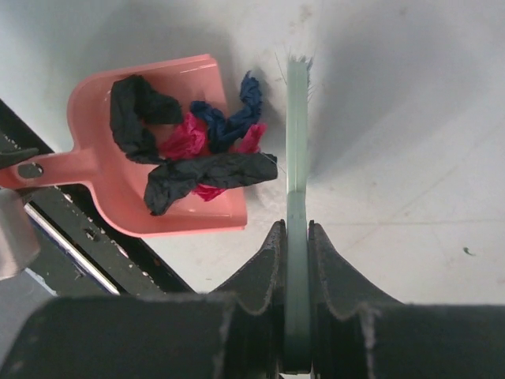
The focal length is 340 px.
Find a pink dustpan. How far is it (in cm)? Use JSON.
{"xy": [94, 166], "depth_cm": 28.7}
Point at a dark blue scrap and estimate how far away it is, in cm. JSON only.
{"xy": [226, 129], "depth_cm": 28.0}
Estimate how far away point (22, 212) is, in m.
0.17
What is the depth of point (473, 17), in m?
0.23
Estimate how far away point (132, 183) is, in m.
0.32
